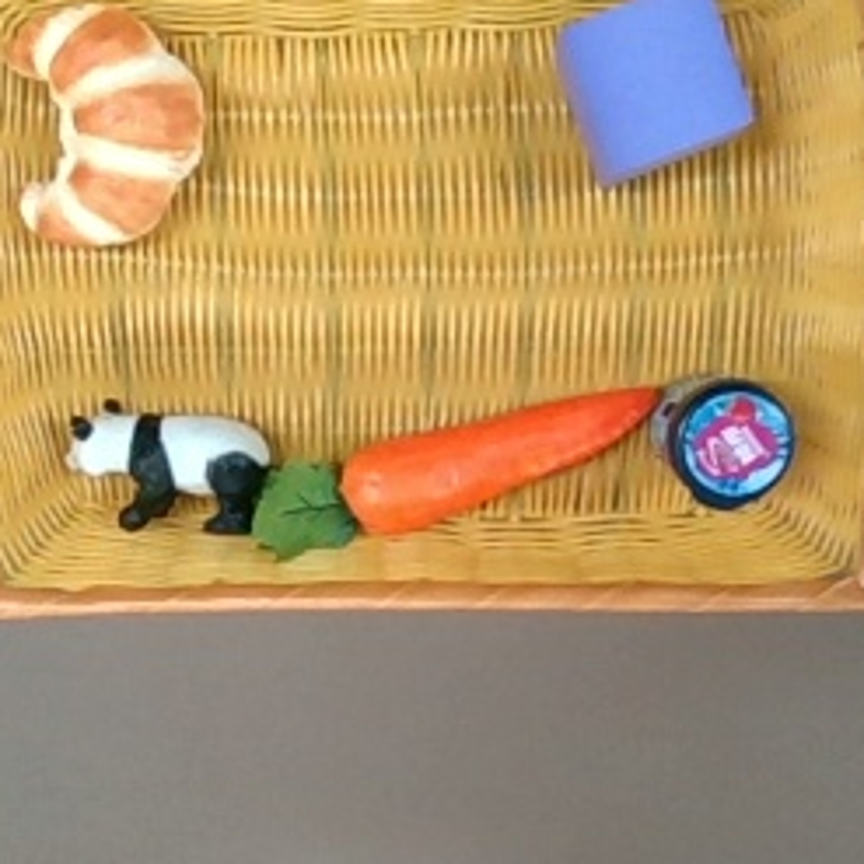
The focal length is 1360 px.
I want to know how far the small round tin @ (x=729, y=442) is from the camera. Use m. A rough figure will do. About 0.53 m
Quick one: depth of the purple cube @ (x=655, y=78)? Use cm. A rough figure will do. About 52 cm
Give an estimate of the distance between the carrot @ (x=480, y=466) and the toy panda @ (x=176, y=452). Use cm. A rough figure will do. About 13 cm
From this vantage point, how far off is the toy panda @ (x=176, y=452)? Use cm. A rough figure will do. About 60 cm
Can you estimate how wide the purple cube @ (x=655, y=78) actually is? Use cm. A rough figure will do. About 7 cm
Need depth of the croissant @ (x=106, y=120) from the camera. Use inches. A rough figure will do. About 22 in
